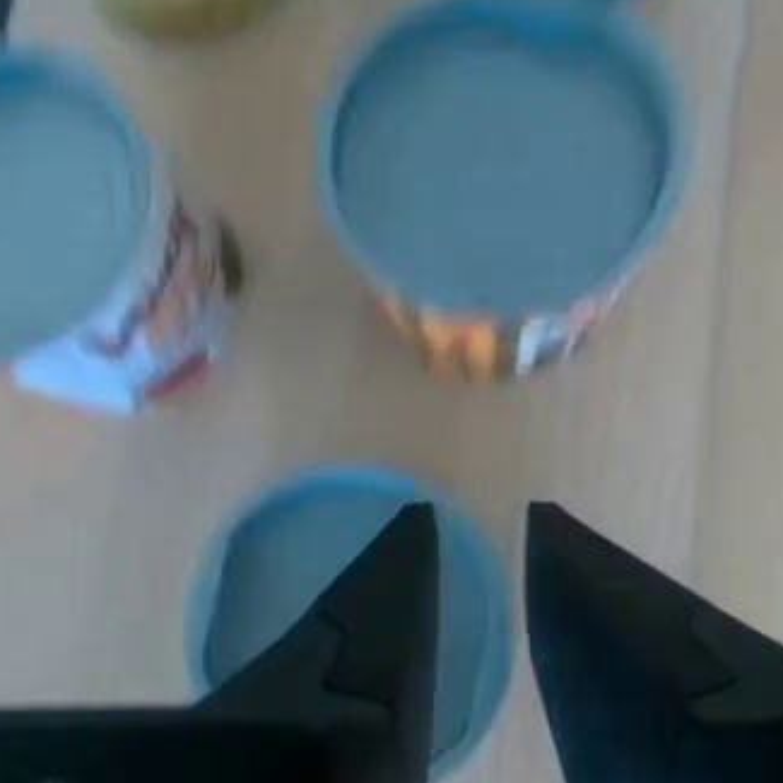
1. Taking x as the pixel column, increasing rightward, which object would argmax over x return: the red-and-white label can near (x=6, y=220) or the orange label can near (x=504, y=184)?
the orange label can
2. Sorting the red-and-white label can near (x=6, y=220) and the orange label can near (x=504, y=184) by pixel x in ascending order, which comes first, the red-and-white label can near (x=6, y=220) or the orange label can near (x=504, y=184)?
the red-and-white label can
